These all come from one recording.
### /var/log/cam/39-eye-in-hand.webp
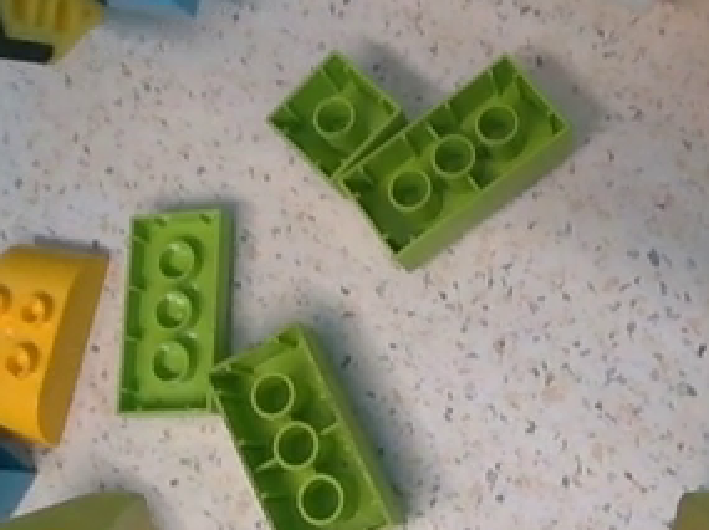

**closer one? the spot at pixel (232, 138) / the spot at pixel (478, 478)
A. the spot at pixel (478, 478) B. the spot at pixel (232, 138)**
A.

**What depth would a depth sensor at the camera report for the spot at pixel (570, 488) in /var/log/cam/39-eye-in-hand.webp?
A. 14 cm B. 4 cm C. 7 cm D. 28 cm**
D.

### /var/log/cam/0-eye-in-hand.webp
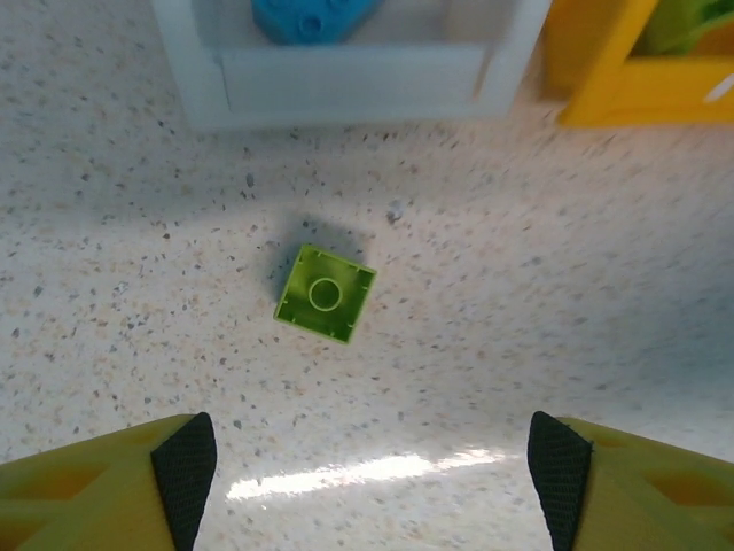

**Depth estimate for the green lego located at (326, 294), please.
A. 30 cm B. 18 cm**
B.

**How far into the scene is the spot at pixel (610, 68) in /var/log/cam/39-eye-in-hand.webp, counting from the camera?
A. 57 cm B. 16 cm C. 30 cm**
C.

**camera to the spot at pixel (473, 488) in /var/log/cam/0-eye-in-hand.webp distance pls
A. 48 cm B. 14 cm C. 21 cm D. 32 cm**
C.

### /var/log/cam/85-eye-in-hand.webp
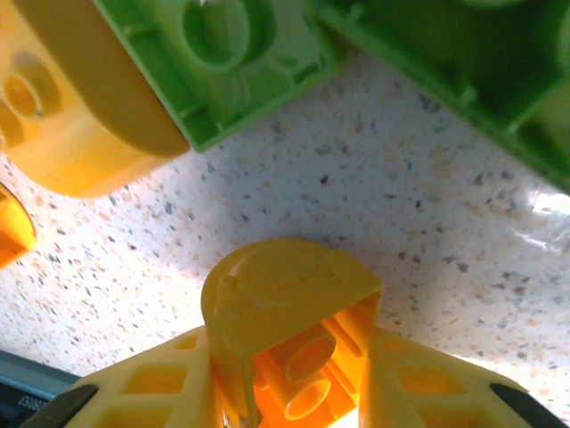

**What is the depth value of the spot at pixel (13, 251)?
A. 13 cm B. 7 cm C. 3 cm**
A.

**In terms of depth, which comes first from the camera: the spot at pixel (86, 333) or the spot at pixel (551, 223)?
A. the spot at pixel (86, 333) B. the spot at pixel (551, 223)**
B.

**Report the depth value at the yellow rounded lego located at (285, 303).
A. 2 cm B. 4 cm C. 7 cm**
C.

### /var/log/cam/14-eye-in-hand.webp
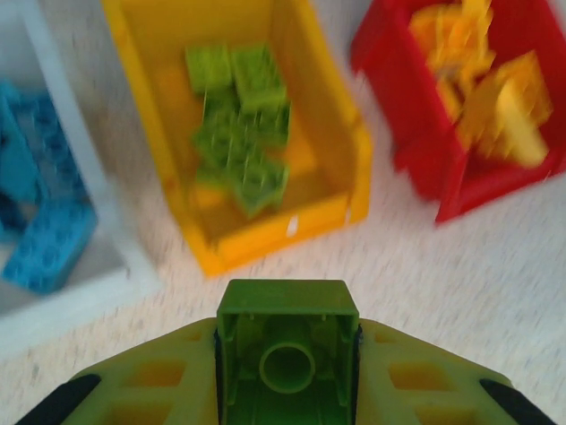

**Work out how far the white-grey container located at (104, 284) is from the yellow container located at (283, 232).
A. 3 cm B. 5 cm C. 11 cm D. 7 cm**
C.

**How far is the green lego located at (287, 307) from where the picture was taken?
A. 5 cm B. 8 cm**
B.

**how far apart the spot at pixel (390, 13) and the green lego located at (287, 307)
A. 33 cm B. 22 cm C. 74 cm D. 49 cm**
B.

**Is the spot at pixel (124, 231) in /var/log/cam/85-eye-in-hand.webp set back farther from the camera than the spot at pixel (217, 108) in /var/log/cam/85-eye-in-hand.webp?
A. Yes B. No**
A.

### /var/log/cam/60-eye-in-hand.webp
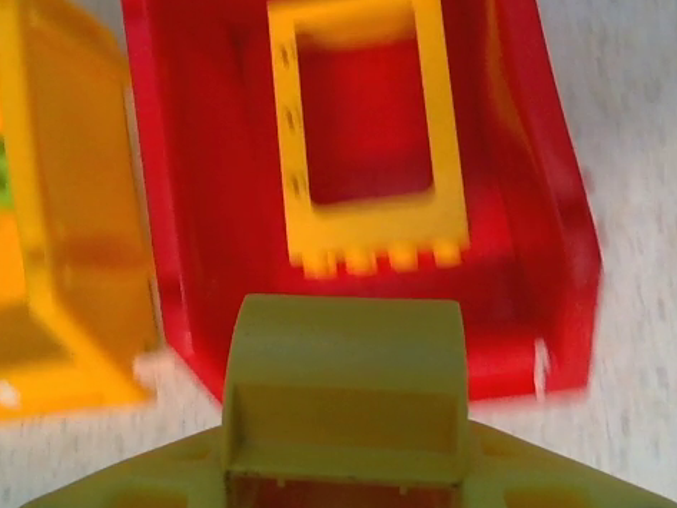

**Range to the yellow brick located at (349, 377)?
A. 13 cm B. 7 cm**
B.

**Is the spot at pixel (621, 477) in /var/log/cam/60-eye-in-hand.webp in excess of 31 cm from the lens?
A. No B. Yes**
A.

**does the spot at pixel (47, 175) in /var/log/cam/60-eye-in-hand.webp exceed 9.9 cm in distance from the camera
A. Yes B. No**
A.

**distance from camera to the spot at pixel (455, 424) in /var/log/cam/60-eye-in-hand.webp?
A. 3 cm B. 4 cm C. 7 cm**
C.

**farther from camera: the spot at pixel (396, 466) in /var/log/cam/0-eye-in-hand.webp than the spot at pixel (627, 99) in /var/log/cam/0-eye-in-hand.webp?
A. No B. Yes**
B.

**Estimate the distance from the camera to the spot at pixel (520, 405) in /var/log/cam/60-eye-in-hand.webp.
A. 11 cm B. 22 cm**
B.

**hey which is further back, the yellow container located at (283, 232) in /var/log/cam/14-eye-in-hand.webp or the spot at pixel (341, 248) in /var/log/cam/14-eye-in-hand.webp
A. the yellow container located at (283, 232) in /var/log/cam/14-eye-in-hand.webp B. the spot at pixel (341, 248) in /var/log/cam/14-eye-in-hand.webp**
B.

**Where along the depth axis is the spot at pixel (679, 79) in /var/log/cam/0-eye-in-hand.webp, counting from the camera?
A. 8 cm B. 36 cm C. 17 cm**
C.

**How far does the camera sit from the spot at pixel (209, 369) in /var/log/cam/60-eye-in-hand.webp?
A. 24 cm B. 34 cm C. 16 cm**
C.

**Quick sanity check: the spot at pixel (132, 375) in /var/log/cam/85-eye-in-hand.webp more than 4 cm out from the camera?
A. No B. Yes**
B.

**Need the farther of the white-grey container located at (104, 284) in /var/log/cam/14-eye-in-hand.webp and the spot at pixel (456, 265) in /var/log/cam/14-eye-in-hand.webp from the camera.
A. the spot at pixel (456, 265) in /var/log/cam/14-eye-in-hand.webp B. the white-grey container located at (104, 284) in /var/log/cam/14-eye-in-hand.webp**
A.

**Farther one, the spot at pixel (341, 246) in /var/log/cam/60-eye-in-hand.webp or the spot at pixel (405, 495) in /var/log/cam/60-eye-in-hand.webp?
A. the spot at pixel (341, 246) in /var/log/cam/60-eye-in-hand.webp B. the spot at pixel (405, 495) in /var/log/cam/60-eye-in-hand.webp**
A.

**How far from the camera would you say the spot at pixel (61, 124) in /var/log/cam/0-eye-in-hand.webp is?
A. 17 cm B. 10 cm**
A.

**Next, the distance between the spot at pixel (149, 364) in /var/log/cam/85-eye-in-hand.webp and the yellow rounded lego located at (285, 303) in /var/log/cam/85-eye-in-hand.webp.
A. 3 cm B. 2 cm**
A.

